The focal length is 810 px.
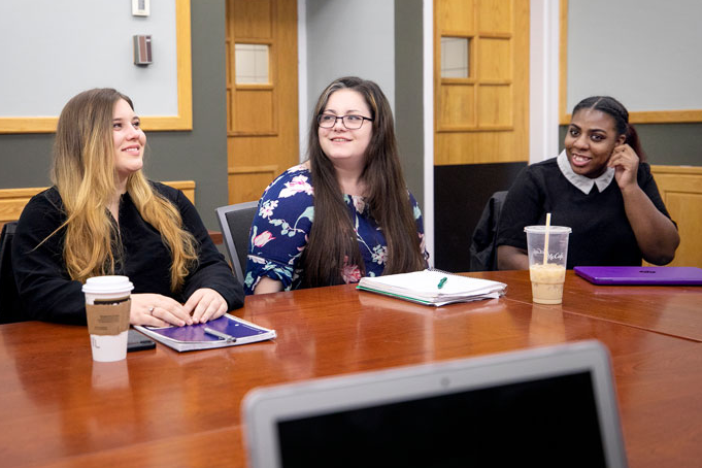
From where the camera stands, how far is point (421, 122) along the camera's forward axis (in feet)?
15.4

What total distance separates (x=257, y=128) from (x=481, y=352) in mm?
3688

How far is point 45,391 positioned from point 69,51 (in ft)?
9.64

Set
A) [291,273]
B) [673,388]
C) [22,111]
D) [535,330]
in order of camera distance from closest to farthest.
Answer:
[673,388], [535,330], [291,273], [22,111]

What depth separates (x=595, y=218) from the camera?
2.52 meters

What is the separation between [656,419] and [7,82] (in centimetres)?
336

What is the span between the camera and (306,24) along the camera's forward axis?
5078 millimetres

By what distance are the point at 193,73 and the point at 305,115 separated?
109 centimetres

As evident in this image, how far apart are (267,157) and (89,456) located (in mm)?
4066

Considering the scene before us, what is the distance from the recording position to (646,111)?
4.70m

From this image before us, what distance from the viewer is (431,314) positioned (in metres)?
1.64

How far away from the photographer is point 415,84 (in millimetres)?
4644

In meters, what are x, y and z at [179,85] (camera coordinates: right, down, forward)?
(-0.85, -0.74, 4.03)

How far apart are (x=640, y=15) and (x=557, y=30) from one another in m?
0.56

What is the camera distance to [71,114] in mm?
2012

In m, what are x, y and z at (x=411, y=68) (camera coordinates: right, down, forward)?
(0.35, -0.94, 4.62)

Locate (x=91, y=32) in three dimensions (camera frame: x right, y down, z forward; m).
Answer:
(-1.22, -0.94, 3.80)

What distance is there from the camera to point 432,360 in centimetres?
130

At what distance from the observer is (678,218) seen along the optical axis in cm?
454

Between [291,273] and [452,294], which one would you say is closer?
[452,294]

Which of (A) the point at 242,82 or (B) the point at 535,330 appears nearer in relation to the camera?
(B) the point at 535,330

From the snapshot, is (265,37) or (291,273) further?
(265,37)

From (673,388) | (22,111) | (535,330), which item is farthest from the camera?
(22,111)
